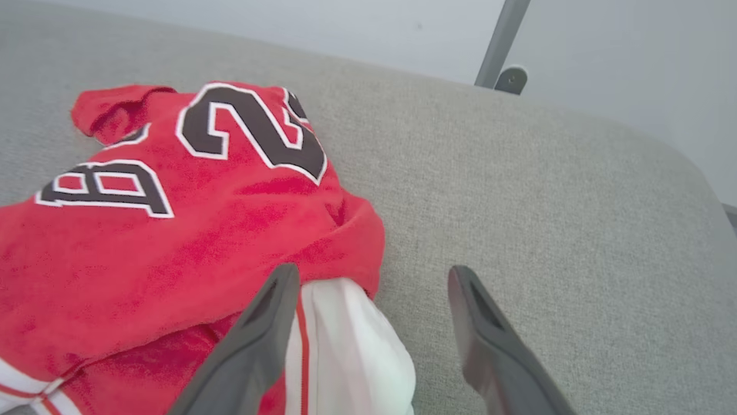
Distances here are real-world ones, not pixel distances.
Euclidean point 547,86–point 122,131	63.3 centimeters
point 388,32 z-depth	55.0 centimeters
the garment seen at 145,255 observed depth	17.4 centimeters
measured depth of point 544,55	59.2 centimeters
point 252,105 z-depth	20.8 centimeters
